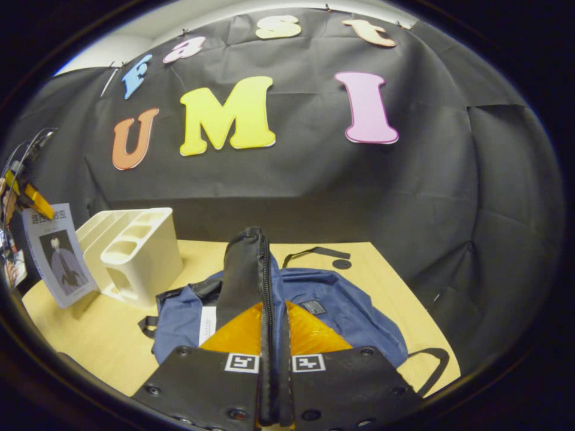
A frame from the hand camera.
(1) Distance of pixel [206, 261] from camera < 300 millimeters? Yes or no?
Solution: No.
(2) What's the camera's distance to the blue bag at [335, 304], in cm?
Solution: 30.7 centimeters.
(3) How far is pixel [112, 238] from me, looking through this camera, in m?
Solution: 0.347 meters.
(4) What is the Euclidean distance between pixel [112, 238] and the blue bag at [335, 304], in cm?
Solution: 54.7 centimeters.
